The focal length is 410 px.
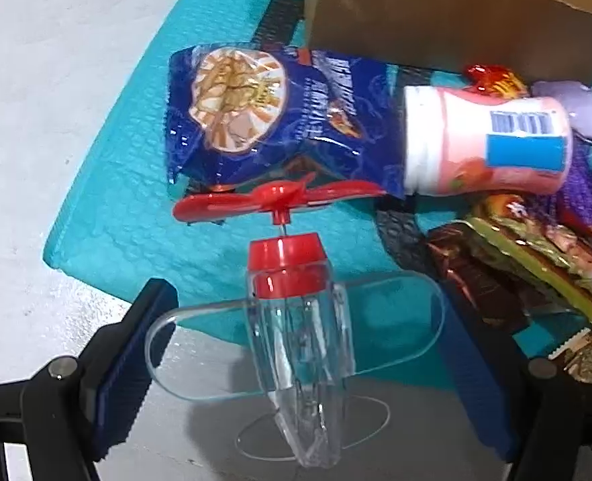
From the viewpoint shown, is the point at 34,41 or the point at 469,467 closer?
the point at 469,467

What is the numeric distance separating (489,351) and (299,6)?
0.250 metres

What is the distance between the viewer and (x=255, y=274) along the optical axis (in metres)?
0.098

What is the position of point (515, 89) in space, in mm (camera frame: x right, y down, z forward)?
(128, -83, 203)

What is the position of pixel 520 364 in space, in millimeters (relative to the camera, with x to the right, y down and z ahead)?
(47, 28, 76)

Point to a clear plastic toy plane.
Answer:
(297, 333)

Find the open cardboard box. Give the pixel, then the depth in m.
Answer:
[451, 24], 0.199 m

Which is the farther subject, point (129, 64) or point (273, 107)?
point (129, 64)

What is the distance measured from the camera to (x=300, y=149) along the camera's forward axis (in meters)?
0.173

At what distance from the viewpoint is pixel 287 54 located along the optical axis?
0.602ft

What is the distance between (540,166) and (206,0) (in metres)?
0.231

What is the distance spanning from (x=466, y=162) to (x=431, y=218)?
0.053 metres

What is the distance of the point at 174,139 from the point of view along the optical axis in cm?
16.8

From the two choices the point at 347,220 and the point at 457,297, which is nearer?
the point at 457,297

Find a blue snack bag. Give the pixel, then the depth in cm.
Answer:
[264, 117], 17.5 cm

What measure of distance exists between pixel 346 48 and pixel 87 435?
0.234 m

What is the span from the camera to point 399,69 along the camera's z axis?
0.788 ft

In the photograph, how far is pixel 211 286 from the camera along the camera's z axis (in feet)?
0.634

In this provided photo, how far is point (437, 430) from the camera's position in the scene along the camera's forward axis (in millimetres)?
189

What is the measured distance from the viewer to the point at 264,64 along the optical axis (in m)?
0.175
